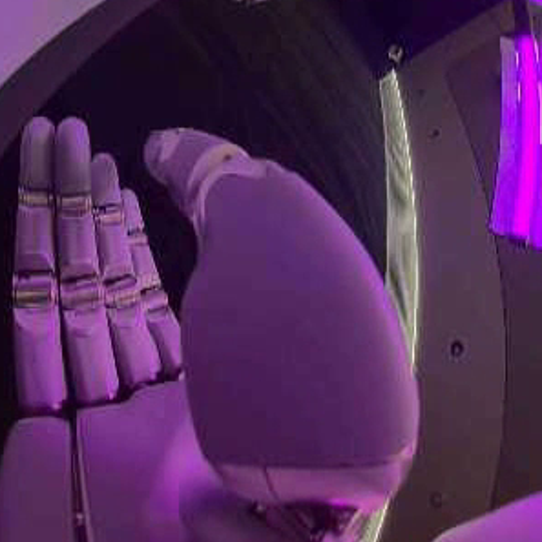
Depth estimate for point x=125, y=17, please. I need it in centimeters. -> Roughly 23.7 cm from the viewpoint.
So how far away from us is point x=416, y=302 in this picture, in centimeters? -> Close to 163.6 cm.
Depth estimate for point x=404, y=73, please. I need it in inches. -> The depth is 87.1 in.
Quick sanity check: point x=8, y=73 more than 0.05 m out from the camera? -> Yes.
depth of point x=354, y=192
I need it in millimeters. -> Point x=354, y=192 sits about 1526 mm away.
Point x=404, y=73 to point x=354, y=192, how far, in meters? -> roughly 1.744 m
